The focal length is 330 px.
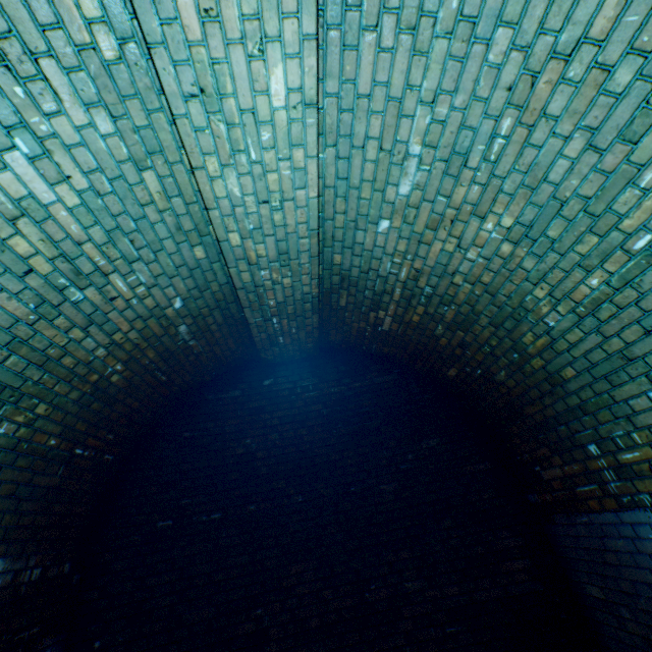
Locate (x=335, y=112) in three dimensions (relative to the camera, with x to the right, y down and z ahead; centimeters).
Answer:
(6, -132, 202)

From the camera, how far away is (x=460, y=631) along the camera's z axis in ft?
10.2

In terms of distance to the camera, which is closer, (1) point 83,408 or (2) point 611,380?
(2) point 611,380

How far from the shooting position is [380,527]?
359 cm

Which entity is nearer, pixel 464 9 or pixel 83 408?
pixel 464 9

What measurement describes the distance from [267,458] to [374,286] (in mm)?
2420

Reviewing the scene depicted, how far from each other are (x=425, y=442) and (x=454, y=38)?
3.72m

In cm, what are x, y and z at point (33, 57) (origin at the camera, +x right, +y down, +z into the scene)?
(-132, -121, 147)

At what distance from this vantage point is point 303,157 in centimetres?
213

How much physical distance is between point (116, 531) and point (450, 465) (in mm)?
3643

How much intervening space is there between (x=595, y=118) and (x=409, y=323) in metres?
2.34

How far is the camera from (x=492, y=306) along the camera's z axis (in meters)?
2.81

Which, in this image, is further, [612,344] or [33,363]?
[33,363]

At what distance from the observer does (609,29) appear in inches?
54.6

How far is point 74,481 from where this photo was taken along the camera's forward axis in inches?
117

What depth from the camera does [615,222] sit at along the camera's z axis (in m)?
1.82

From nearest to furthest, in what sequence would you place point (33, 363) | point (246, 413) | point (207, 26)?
point (207, 26)
point (33, 363)
point (246, 413)

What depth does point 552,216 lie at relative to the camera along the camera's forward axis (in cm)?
203

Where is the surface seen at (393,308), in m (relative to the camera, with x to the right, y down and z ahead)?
(0.75, -0.20, 3.59)

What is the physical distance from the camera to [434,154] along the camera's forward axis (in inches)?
83.3

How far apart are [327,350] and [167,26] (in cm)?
373

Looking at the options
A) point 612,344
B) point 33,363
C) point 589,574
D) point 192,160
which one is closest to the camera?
point 192,160

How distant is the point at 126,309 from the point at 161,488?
214cm
